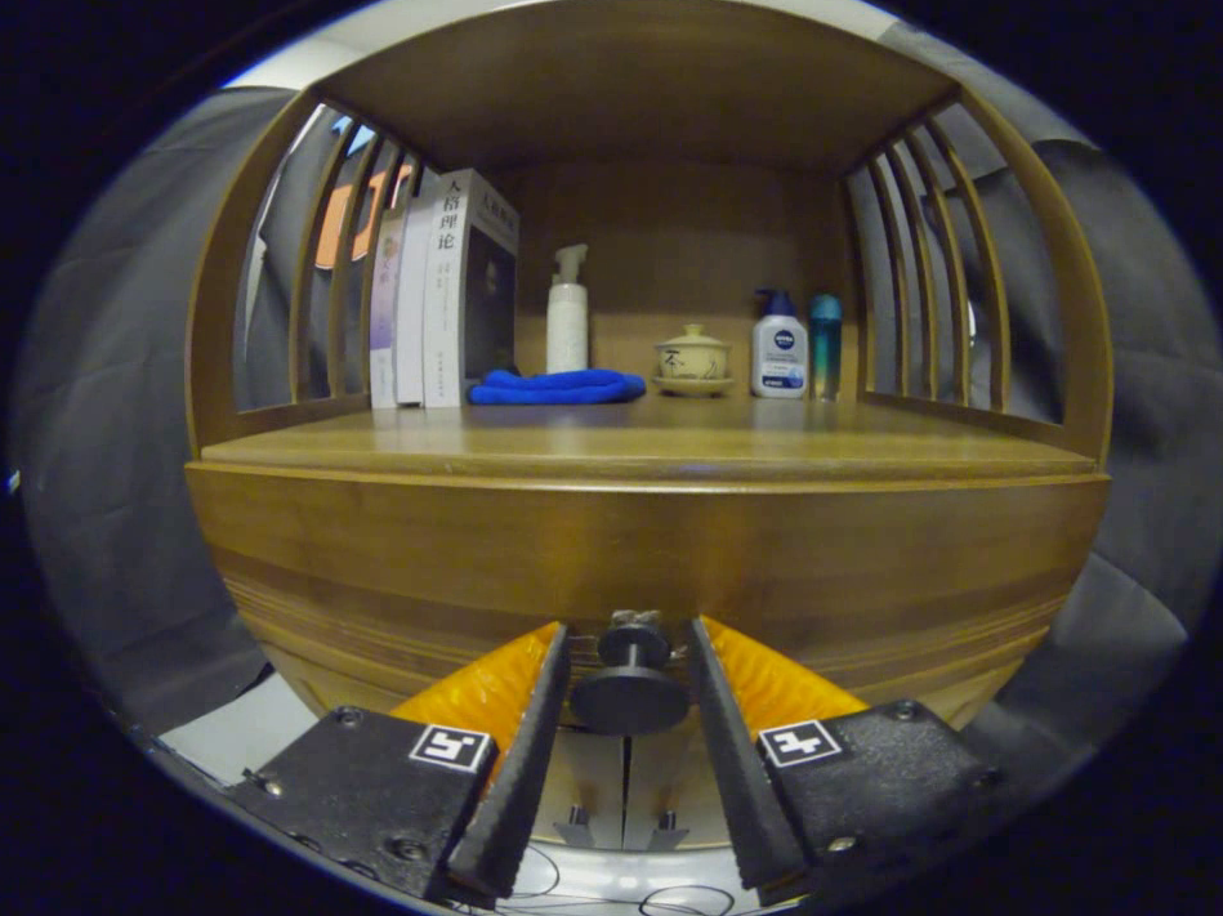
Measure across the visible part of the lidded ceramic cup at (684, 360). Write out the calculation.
Actual size ≈ 8.6 cm
Edges: (656, 360), (728, 360)
Apparent size = 728 - 656 = 72 px
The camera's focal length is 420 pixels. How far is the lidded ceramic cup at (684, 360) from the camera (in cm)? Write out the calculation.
Depth = focal length · actual size / apparent size = 420 · 8.6 / 72 = 50.2 cm
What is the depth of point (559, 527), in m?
0.14
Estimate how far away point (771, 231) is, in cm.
45.7
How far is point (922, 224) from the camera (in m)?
0.26
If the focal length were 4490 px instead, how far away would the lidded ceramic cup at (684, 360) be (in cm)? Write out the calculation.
Depth = focal length · actual size / apparent size = 4490 · 8.6 / 72 = 536.3 cm
